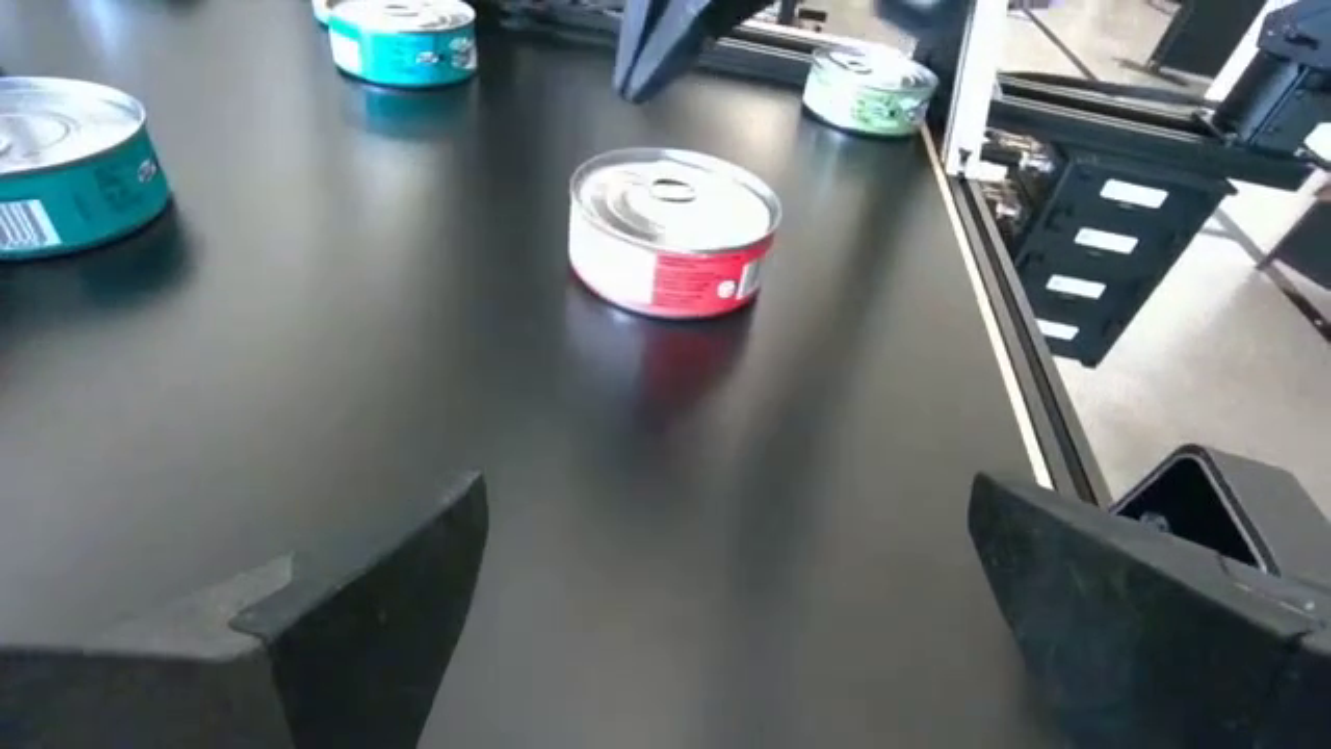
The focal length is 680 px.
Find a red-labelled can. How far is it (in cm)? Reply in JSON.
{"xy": [674, 229], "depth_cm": 25.2}
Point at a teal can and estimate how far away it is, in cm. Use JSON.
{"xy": [61, 169], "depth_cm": 22.9}
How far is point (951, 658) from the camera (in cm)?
17.2
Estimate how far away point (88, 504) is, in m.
0.170
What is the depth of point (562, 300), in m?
0.262
